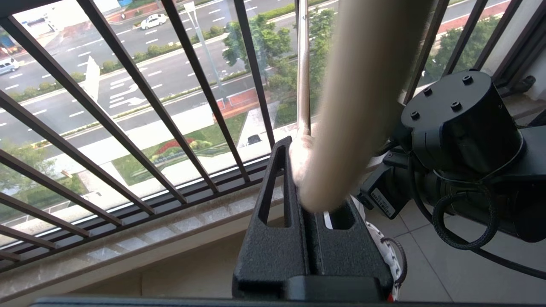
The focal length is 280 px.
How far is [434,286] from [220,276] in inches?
36.82

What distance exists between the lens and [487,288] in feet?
3.899

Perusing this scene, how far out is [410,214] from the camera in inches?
53.84

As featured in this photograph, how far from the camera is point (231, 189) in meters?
1.153

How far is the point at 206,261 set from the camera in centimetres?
126.0

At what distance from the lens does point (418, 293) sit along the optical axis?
1195mm

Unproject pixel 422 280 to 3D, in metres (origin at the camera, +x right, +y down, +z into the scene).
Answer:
(0.648, 0.532, 1.220)

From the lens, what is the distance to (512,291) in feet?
3.864

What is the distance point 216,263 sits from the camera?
1.260m

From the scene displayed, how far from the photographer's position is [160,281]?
1.224m

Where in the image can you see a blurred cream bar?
[362,85]

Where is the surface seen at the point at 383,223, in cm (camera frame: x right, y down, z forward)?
(52.2, 30.9, 133.8)
